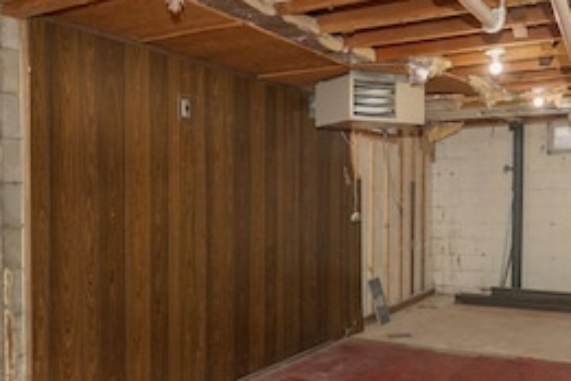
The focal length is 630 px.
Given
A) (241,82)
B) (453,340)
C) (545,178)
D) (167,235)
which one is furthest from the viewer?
(545,178)

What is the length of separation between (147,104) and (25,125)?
0.85 m

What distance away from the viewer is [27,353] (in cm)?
296

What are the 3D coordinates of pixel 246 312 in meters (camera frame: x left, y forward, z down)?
(0.29, 4.53, 0.89)

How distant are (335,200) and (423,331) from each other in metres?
1.63

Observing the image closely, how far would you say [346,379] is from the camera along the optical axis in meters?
4.55

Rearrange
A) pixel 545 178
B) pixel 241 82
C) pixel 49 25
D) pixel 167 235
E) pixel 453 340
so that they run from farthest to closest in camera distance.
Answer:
pixel 545 178
pixel 453 340
pixel 241 82
pixel 167 235
pixel 49 25

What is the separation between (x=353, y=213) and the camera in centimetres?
599

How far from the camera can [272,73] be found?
4528mm

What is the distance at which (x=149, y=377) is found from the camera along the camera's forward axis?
368 centimetres

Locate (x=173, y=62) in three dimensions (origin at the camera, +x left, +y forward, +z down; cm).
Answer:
(69, 390, -77)

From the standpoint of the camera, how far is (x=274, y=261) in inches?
190

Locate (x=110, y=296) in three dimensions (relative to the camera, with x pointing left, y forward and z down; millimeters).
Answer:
(966, 3423, 588)

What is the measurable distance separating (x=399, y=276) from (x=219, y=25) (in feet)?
15.6

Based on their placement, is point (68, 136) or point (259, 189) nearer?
point (68, 136)

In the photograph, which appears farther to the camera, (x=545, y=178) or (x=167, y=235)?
(x=545, y=178)

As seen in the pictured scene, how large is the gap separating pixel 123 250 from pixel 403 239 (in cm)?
456

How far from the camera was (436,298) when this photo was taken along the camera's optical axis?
314 inches

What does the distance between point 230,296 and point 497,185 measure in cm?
472

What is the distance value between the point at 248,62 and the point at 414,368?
2.61m

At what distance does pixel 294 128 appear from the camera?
16.7 feet

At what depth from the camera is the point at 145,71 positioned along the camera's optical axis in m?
3.69

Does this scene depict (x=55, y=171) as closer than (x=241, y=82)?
Yes
